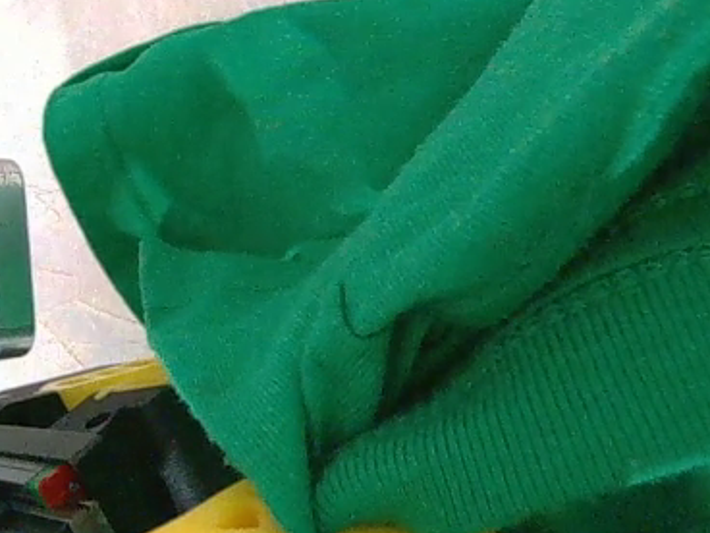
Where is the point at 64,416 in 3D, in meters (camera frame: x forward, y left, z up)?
(0.172, 0.067, -0.034)

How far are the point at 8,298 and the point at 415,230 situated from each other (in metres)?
0.09

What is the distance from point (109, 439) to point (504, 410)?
10.5 cm

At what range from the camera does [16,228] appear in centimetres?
13.8

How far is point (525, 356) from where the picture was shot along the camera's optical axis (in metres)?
0.07

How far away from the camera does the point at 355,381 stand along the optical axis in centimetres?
7.9

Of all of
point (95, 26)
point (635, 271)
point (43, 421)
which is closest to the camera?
point (635, 271)

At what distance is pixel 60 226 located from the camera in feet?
0.87

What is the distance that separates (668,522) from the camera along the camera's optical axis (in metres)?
0.11

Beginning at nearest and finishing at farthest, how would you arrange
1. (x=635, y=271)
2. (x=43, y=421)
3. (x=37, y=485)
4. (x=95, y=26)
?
1. (x=635, y=271)
2. (x=37, y=485)
3. (x=43, y=421)
4. (x=95, y=26)

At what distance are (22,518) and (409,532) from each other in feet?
0.31

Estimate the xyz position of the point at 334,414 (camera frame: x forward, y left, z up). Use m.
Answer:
(0.080, 0.002, -0.015)

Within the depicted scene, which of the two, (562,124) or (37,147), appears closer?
(562,124)

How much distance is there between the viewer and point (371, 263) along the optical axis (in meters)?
0.08

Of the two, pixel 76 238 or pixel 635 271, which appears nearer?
pixel 635 271

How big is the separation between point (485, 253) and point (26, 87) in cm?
23.5

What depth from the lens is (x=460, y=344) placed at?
0.265ft

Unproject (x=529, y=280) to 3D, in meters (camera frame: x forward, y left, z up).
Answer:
(0.076, -0.017, -0.001)

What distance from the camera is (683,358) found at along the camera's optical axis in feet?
0.22

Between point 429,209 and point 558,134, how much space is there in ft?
0.05

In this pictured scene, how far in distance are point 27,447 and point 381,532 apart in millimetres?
100

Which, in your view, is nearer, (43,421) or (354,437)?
(354,437)

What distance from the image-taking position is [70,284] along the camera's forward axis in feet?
0.88
